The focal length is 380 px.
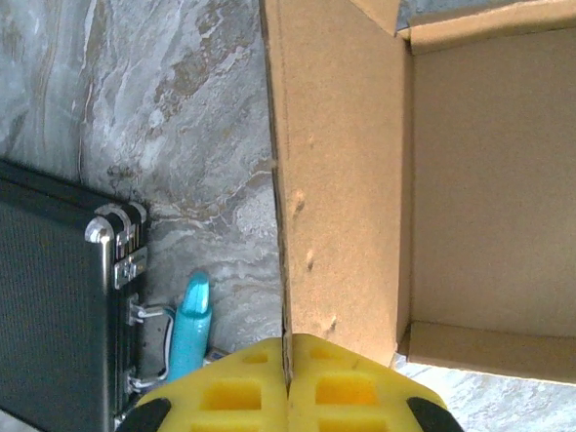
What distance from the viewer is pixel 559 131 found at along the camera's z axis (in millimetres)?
219

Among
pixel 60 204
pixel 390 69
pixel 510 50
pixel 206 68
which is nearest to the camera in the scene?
pixel 390 69

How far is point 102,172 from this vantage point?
35.6cm

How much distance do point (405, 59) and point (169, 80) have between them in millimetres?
184

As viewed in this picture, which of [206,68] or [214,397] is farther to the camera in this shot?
[206,68]

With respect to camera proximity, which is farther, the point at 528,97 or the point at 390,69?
the point at 528,97

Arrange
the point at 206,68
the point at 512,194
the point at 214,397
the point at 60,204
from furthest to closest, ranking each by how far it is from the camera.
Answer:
the point at 60,204, the point at 206,68, the point at 512,194, the point at 214,397

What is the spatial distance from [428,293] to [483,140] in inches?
4.24

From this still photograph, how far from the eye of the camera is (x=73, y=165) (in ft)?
1.20

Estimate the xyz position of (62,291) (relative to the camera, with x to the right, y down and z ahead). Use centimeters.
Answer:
(-19.8, 6.6, 33.2)

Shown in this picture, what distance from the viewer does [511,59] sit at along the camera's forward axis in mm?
217

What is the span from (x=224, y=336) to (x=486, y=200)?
0.27 meters

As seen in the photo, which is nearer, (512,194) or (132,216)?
(512,194)

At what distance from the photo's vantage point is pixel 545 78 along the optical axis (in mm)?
214

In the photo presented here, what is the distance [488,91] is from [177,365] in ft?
1.13

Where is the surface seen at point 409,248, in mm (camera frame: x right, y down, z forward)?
(81, 22, 256)

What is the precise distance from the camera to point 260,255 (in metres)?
0.33

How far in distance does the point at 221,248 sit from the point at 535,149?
0.810 ft

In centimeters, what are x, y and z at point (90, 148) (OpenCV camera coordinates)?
(-18.5, -6.3, 35.2)

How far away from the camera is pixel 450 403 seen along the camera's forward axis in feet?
1.05

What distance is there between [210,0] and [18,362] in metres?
0.40

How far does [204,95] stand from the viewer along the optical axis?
297 mm

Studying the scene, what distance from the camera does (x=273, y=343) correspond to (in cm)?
8.7
